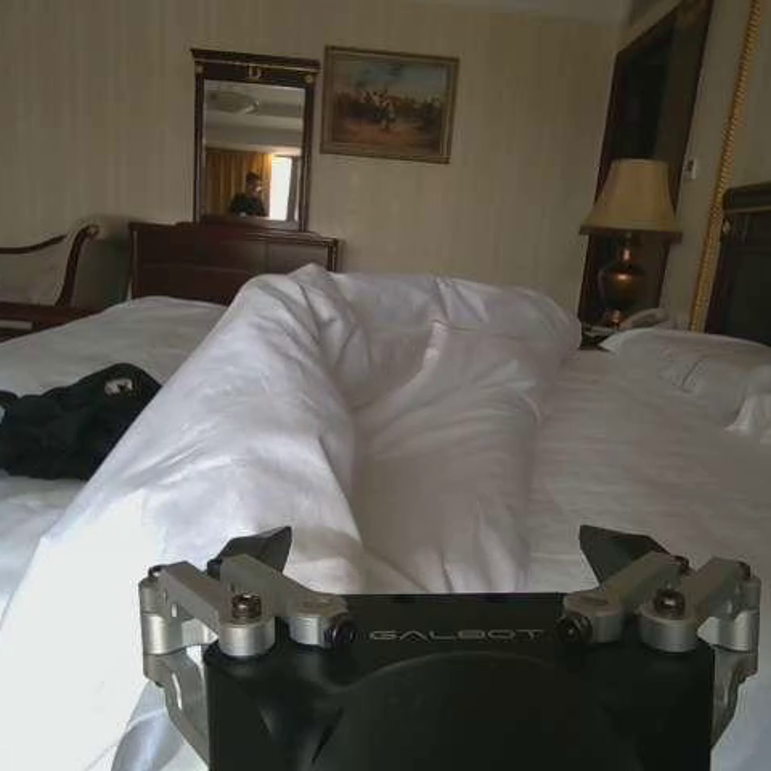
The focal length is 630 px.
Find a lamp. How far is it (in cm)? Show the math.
Position in the image: (633, 204)
Edges: (599, 291), (663, 163)
Apparent size = √((663 − 599)² + (291 − 163)²) = 143 px
Physical size ≈ 57.7 cm
Depth = focal length × physical size / apparent size = 630 × 57.7 / 143 = 254.2 cm
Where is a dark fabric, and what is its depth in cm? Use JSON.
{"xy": [55, 434], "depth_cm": 72.2}
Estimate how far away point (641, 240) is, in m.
2.76
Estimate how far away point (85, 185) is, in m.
3.81
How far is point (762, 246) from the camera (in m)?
2.07
